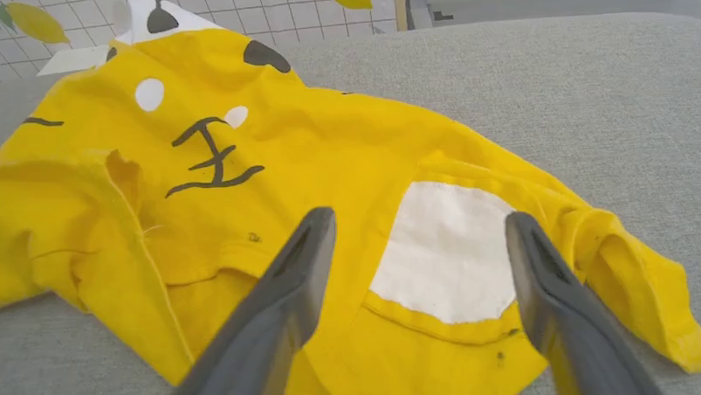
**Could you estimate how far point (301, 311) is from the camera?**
Approx. 3.4 in.

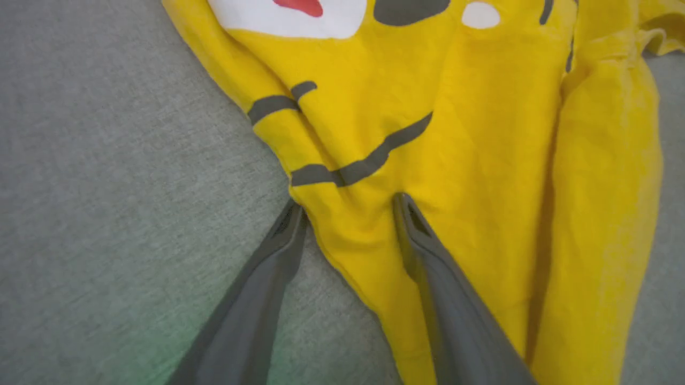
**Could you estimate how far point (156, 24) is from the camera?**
Approx. 3.9 in.

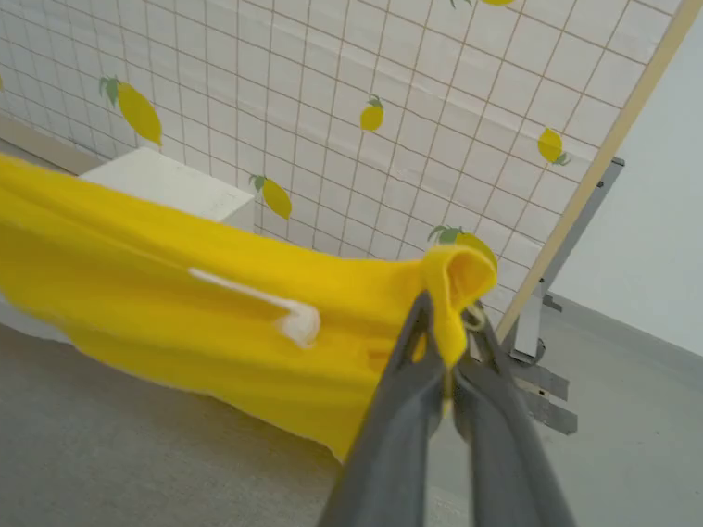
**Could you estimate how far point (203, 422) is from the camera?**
Approx. 11.0 in.

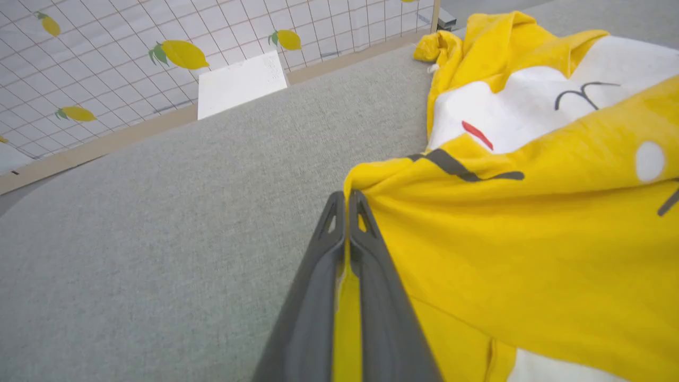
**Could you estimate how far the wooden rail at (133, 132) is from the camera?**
Approx. 28.9 in.

